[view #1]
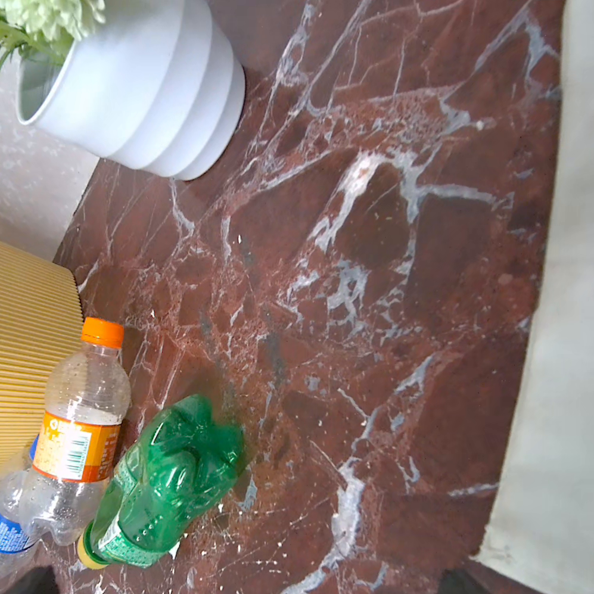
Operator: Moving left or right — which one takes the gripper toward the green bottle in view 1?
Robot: left
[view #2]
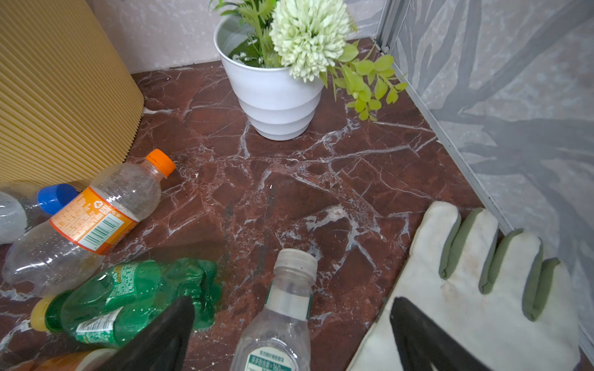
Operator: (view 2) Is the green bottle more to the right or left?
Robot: left
